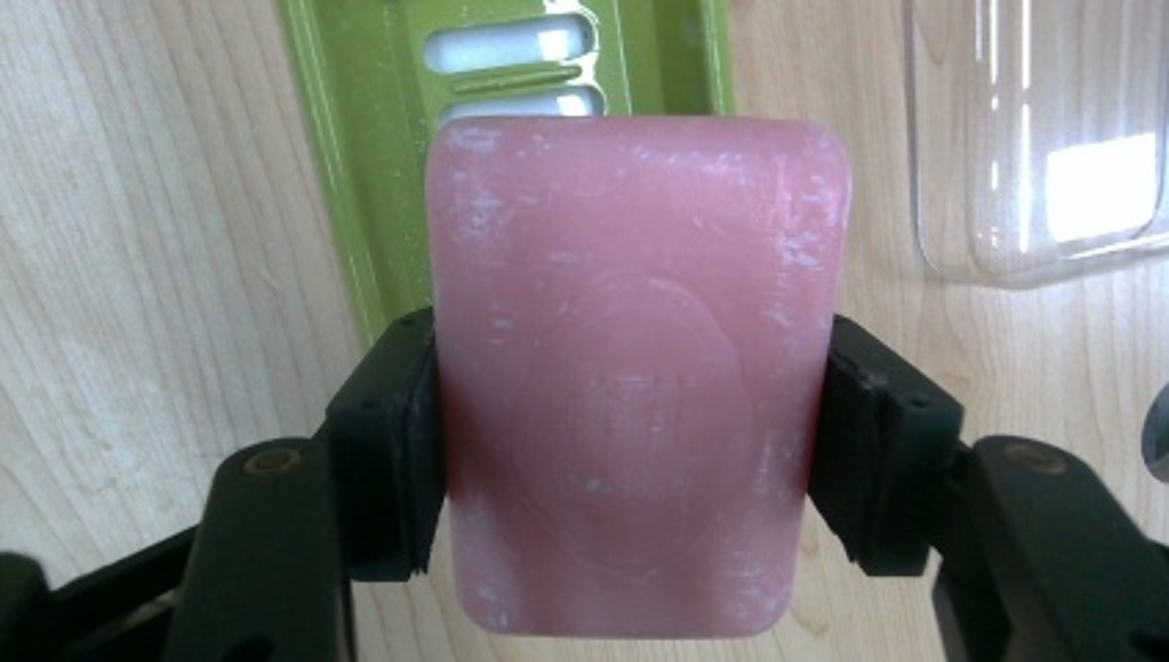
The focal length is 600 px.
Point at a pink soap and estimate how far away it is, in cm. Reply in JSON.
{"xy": [635, 373], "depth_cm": 7.3}
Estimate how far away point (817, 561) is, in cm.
20.9
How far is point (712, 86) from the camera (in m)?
0.142
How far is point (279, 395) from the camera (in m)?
0.166
